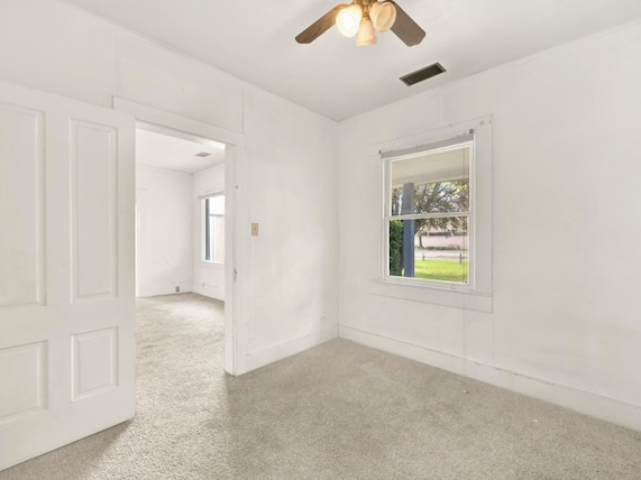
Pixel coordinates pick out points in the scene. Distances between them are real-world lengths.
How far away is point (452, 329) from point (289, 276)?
68.6 inches

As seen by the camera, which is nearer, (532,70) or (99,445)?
(99,445)

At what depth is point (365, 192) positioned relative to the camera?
3542 millimetres

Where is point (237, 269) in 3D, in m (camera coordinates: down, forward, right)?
(0.28, 2.85, -0.78)

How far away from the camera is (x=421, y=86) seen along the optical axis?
290 centimetres

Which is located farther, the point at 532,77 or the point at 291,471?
the point at 532,77

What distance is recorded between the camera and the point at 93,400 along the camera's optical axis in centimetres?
197

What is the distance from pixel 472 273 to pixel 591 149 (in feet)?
4.18

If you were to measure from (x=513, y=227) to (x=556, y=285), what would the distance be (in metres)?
0.55

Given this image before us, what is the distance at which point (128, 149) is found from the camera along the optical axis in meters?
2.11

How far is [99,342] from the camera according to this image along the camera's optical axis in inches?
78.5

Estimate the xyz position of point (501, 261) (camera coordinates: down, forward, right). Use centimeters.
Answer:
(19, 256, 157)

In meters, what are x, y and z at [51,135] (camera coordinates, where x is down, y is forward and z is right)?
(-0.62, 1.81, -1.59)

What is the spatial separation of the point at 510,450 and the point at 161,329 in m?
4.16

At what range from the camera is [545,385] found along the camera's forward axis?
232 cm

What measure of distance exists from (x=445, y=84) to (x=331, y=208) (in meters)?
1.78

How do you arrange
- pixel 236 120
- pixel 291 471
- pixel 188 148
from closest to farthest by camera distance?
pixel 291 471 → pixel 236 120 → pixel 188 148

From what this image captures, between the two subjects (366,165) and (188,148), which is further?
(188,148)

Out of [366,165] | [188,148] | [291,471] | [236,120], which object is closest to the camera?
[291,471]

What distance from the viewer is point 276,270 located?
10.5 feet

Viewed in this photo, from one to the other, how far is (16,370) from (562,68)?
4.16 m

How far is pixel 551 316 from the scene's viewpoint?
2.32 m

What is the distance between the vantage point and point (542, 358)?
7.69 ft
